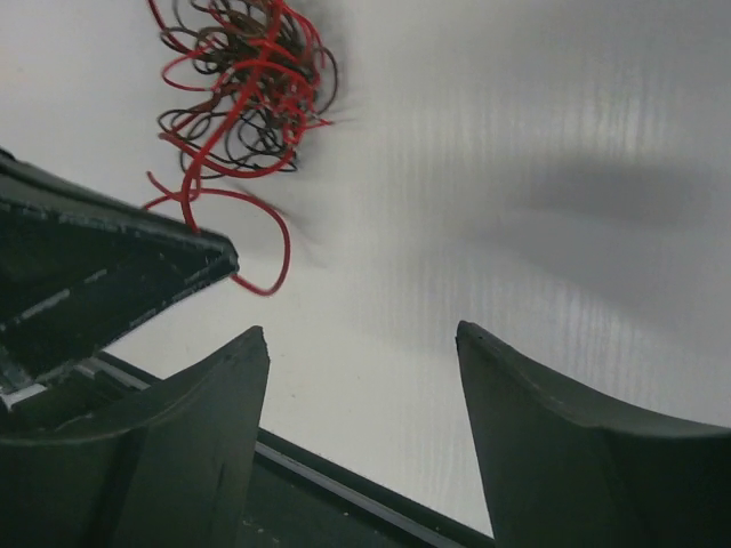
The photo places pixel x=604, y=428 at a depth of 62 mm.
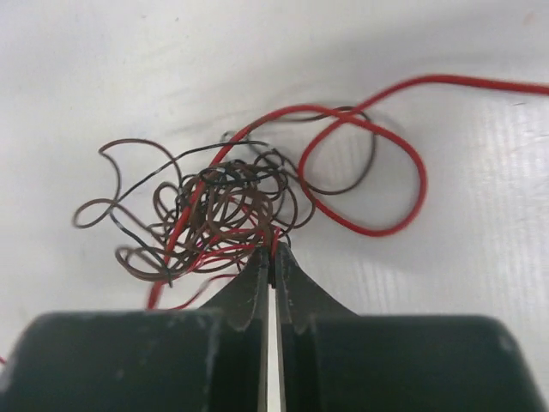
The photo places pixel x=495, y=39 at a depth of 129 mm.
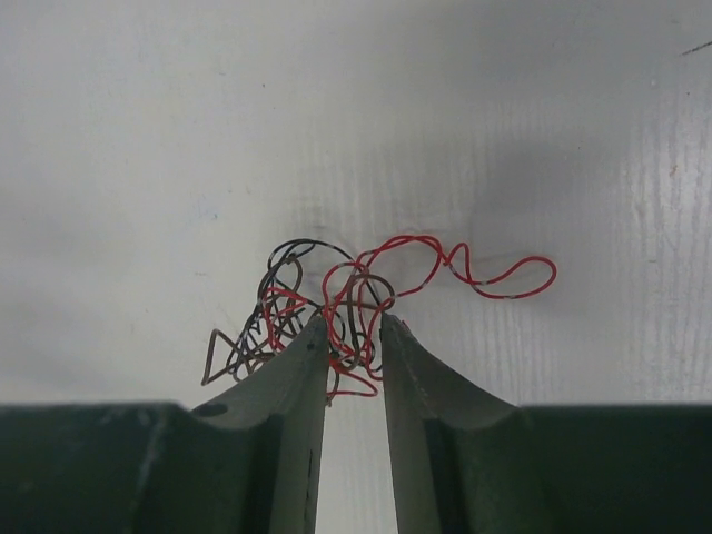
The photo places pixel x=467, y=121 at a depth of 162 mm.
